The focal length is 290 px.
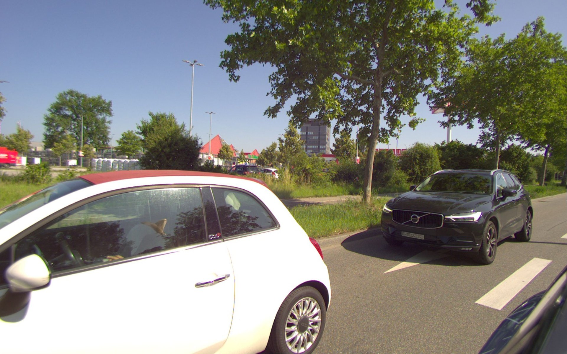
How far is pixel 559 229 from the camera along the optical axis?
27.1ft

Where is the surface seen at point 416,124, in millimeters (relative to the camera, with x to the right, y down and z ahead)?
(5688, -1994, 12203)

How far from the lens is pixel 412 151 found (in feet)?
89.3

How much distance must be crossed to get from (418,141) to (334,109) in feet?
77.6

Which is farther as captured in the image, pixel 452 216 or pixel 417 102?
pixel 417 102

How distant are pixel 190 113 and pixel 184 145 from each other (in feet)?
65.9

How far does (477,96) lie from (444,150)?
17.2 meters

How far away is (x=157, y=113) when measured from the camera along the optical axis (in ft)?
111

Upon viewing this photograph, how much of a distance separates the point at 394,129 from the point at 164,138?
10.6 m

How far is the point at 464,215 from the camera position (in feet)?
16.1

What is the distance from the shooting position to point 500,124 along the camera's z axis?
63.6 ft

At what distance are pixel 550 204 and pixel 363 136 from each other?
11415 mm

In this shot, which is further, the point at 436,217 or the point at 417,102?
the point at 417,102

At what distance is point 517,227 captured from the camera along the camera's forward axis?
19.8 ft

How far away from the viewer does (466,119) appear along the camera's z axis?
21.4m

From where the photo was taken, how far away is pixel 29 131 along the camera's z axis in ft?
134

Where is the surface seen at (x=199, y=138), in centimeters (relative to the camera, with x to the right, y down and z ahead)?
(-402, -171, 1470)

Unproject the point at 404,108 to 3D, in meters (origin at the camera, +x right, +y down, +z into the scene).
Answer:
(4.66, -2.33, 10.95)

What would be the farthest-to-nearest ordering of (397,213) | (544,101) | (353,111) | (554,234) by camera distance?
(544,101)
(353,111)
(554,234)
(397,213)

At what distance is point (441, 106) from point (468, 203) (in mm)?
17773

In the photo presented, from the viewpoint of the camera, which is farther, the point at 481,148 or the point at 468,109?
the point at 481,148

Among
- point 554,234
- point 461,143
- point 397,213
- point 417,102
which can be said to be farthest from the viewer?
point 461,143

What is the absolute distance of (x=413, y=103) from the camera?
10631mm
